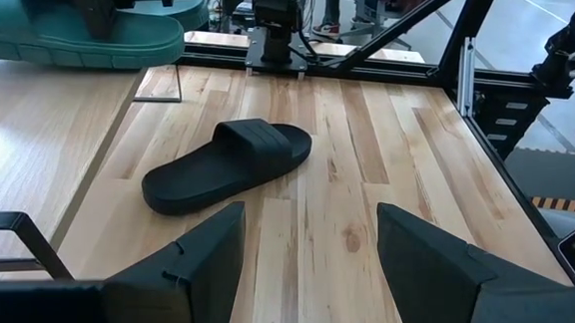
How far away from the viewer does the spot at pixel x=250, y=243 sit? ~37.7 cm
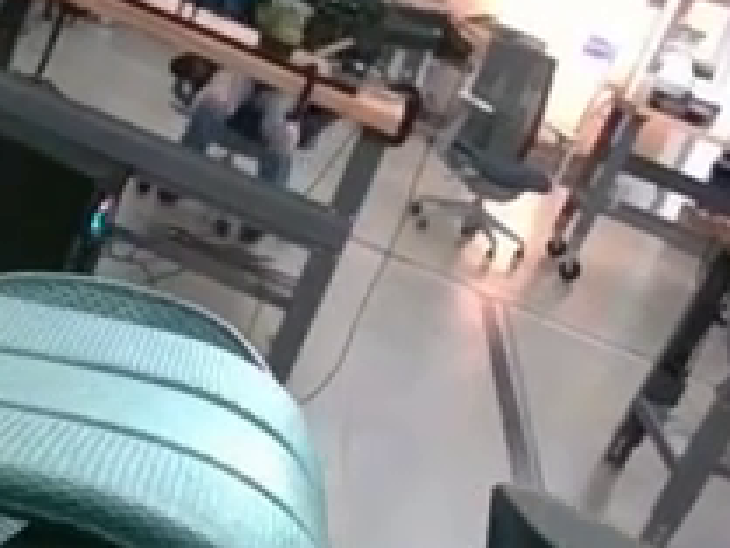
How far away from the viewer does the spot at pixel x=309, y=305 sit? ~301.2 cm
